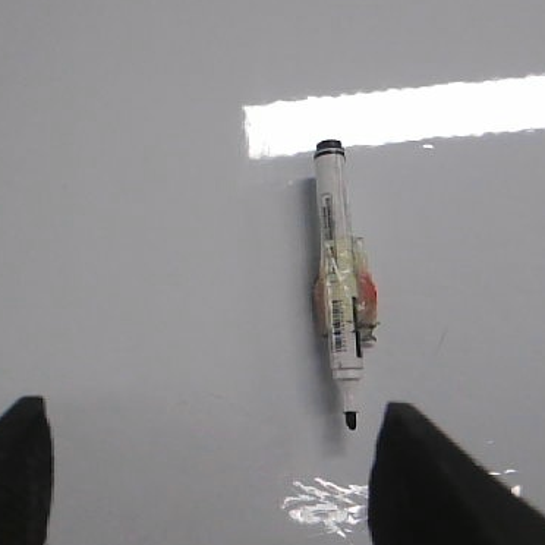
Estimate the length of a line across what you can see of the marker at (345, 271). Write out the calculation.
True size ≈ 12.5 cm
Edge pixels: (345, 156), (345, 418)
Size in the image = 418 − 156 = 262 px
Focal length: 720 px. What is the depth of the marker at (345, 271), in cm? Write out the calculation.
Depth = focal length × true size / size in the image = 720 × 12.5 / 262 = 34.4 cm
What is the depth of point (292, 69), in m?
0.388
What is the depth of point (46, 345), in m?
0.351
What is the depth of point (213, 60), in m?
0.390
